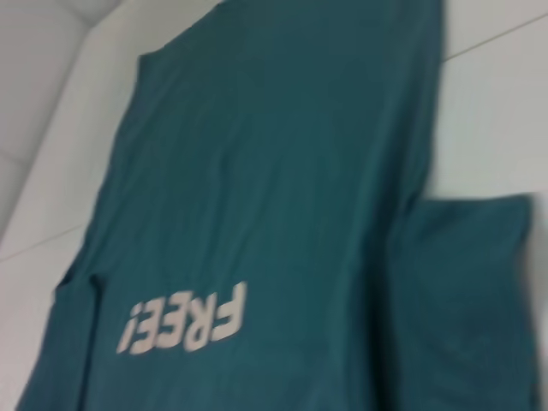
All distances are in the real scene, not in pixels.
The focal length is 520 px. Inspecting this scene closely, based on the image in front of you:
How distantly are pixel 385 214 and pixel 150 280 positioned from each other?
0.284m

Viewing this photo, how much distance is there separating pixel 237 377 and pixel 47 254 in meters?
0.485

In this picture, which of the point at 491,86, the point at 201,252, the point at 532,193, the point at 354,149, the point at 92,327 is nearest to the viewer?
the point at 532,193

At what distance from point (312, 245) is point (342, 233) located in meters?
0.028

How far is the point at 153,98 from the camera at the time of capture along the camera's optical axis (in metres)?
0.757

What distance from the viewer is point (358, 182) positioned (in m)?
0.411

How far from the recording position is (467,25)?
16.17 inches

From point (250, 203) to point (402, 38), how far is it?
20.0 centimetres

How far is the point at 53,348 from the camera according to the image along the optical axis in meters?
0.612

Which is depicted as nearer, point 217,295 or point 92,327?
point 217,295

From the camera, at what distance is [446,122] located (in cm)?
38.1

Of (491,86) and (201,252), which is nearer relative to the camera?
(491,86)

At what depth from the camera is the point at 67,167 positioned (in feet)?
2.915

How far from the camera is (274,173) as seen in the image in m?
0.491

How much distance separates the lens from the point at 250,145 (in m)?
0.540

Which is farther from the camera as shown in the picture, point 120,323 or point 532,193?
point 120,323

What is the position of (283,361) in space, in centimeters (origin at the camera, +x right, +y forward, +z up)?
(0.4, 38.0, -11.2)

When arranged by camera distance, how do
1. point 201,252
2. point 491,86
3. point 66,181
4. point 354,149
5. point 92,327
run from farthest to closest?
point 66,181 > point 92,327 > point 201,252 > point 354,149 > point 491,86

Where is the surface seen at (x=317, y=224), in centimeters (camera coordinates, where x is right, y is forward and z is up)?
(3.1, 42.1, -1.4)

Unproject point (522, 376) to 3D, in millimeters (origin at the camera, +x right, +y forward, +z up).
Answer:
(127, 272, -88)

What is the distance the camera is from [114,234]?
649 millimetres

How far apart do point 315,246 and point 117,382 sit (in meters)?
0.248

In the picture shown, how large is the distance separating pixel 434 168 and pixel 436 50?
4.40 inches
